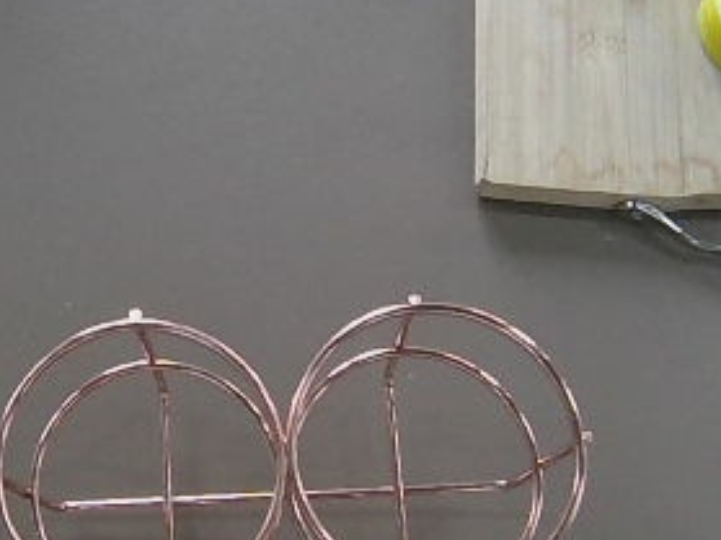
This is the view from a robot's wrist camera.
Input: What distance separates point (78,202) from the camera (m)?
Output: Around 0.504 m.
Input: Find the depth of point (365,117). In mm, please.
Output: About 537 mm from the camera.
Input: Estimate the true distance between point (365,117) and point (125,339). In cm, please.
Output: Around 14.7 cm, point to point.
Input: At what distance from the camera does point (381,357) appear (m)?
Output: Its depth is about 0.499 m.
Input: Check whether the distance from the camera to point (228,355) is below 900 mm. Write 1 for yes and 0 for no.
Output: 1
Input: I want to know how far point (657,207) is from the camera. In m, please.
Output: Approximately 0.535 m.
